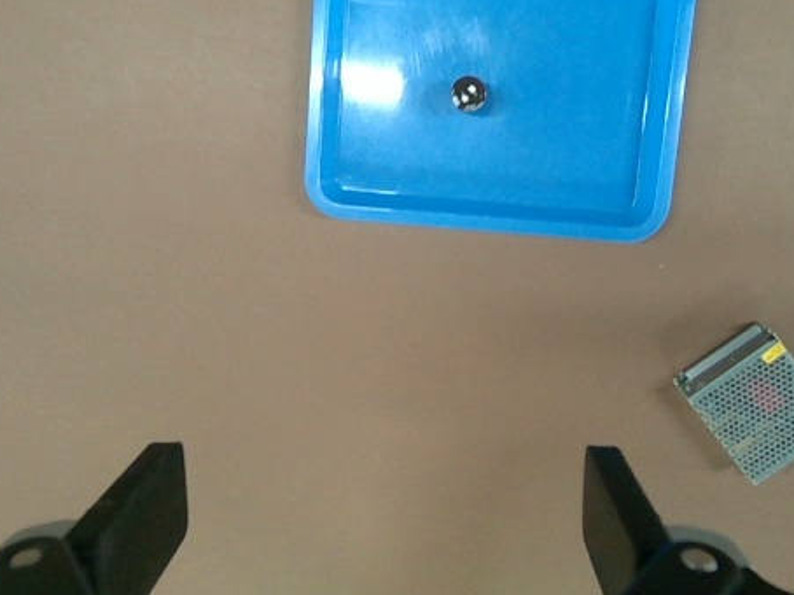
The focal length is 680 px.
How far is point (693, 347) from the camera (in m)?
0.660
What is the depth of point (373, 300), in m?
0.667
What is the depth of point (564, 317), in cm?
66.1
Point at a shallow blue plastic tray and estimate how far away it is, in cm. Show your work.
Location: (571, 27)
Edges: (312, 67), (682, 93)
Size in pixels = sqrt((682 - 312)**2 + (93 - 67)**2) = 371 px
Actual size ~ 33.3 cm
Distance from the camera = focal length * actual size / size in pixels = 680 * 33.3 / 371 = 61.0 cm
